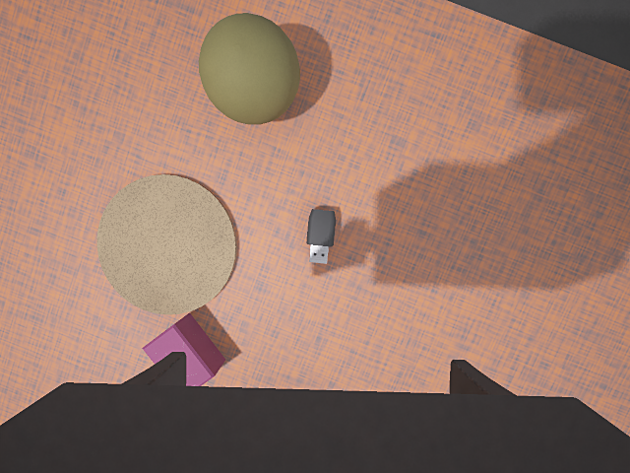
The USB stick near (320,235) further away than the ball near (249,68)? Yes
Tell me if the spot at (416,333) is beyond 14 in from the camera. No
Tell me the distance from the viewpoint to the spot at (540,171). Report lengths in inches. 8.4 in
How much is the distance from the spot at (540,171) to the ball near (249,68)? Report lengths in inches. 7.6 in
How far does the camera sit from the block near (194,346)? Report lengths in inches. 8.2 in
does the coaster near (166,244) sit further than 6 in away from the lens Yes
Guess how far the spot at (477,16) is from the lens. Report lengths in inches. 8.1 in
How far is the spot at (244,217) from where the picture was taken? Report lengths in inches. 8.7 in
